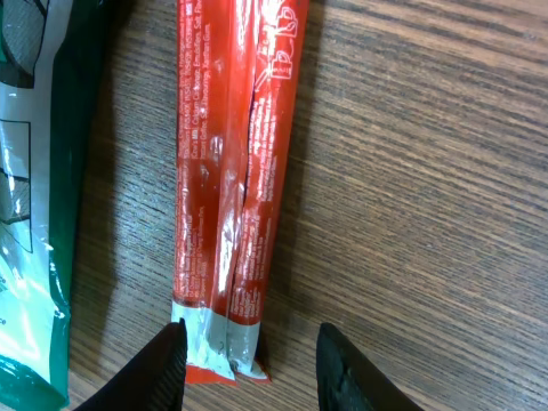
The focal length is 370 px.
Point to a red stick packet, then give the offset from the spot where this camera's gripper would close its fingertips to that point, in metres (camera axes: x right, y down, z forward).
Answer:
(232, 171), offset (-0.004, -0.042, -0.009)

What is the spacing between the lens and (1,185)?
0.098 metres

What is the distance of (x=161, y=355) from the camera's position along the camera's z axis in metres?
0.072

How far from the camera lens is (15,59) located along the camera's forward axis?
0.082m

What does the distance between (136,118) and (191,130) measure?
0.026 metres

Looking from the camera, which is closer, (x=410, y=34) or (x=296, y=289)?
(x=410, y=34)

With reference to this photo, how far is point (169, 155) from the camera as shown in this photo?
102 millimetres

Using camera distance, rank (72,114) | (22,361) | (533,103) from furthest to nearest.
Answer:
1. (22,361)
2. (72,114)
3. (533,103)

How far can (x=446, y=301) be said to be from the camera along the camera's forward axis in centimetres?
9.3

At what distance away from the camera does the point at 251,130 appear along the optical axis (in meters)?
0.082

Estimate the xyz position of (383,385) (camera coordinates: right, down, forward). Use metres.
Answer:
(0.018, 0.031, 0.064)

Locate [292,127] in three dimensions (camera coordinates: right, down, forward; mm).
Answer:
(4, -19, 90)

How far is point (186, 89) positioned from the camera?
0.272 ft

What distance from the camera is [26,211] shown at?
98mm

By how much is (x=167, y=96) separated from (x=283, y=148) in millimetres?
37

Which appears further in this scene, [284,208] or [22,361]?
[22,361]

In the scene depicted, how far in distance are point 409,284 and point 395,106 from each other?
4.3 cm

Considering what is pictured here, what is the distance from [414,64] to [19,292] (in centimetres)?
13.1
